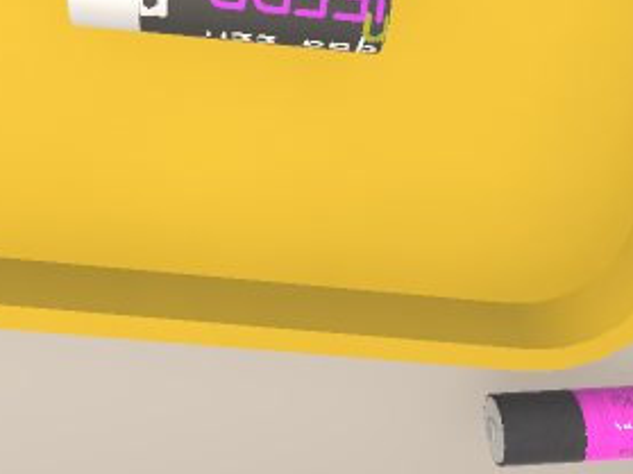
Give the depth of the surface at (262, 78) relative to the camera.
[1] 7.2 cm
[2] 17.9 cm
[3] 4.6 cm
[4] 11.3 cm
[2] 17.9 cm
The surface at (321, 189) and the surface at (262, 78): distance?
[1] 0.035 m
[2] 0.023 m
[1] 0.035 m
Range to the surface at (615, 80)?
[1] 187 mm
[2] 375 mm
[1] 187 mm
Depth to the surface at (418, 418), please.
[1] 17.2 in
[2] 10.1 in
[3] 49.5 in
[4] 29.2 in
[2] 10.1 in
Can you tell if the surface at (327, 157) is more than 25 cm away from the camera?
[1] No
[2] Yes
[1] No
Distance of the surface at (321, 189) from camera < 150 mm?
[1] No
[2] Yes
[1] No
